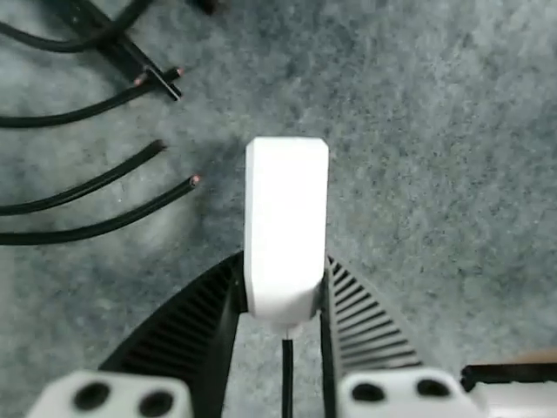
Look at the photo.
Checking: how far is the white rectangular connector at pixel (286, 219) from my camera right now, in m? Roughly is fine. It's 0.11 m away.
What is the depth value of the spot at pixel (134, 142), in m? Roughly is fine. Depth: 0.14 m.
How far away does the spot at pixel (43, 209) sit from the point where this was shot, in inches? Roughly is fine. Depth: 6 in.
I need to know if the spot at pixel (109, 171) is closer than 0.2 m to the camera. Yes
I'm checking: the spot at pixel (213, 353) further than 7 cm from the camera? Yes
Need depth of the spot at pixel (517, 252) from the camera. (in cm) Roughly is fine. Maybe 15 cm.
